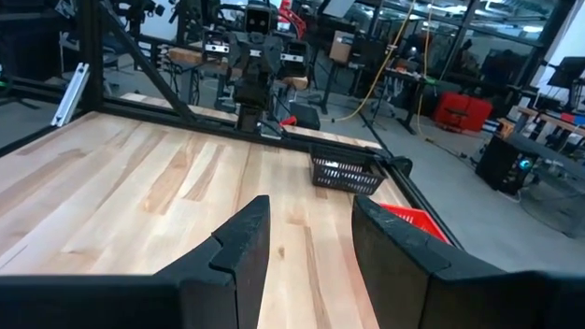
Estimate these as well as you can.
Estimate the distance from the camera to point (365, 144).

About 0.920 metres

At what distance from the camera does point (235, 222) appear?

About 0.083 metres

Depth reading at point (211, 188)?

About 0.527 metres

nearer the camera? point (439, 115) or point (546, 213)

Point (546, 213)

Which of point (371, 100) and point (353, 284) is at the greater distance from the camera?

Point (371, 100)

What is the direct line distance between point (211, 188) and point (546, 213)?

About 3.391 metres

